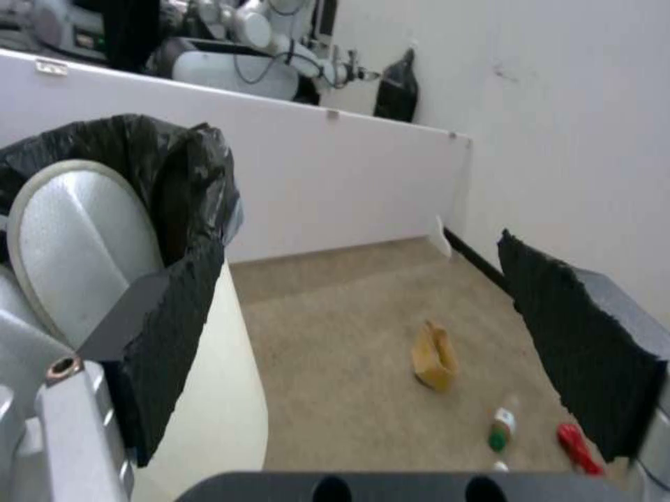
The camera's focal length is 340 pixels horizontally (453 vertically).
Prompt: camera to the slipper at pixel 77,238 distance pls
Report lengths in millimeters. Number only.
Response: 280

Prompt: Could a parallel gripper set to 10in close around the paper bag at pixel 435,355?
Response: Yes.

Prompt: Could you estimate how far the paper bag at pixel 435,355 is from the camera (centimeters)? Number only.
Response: 96.5

